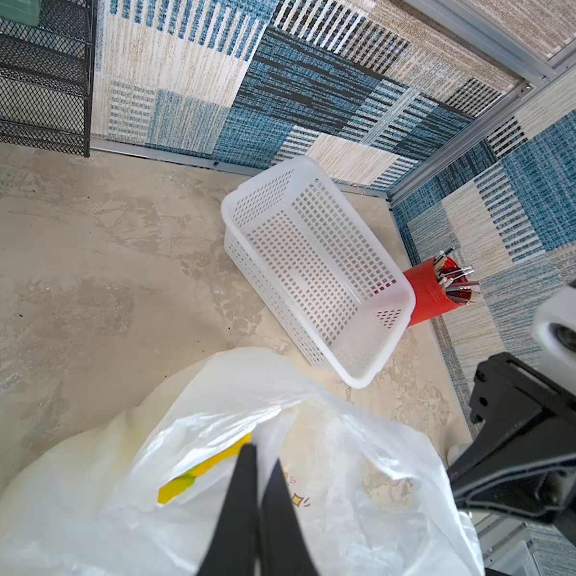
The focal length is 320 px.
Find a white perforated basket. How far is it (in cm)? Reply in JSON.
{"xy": [301, 245], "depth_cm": 68.7}
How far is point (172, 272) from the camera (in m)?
0.531
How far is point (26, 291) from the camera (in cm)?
42.7
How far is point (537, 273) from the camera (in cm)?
67.4
